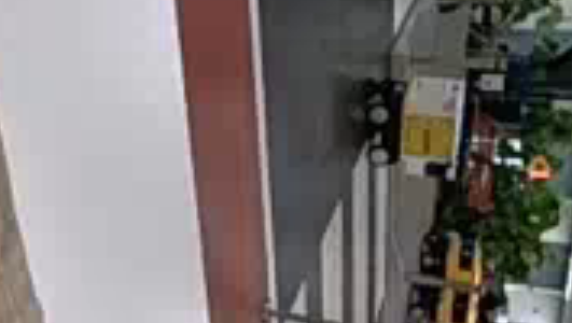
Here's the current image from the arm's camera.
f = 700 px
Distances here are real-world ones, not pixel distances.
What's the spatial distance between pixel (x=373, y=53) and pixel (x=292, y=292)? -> 2.48 metres.
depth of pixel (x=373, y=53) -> 5.88 metres.
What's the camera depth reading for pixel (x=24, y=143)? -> 0.29 metres.
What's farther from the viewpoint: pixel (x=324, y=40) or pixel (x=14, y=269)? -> Pixel (x=324, y=40).
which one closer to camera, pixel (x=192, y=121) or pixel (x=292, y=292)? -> Pixel (x=192, y=121).
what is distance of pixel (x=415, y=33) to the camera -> 7.64 metres.
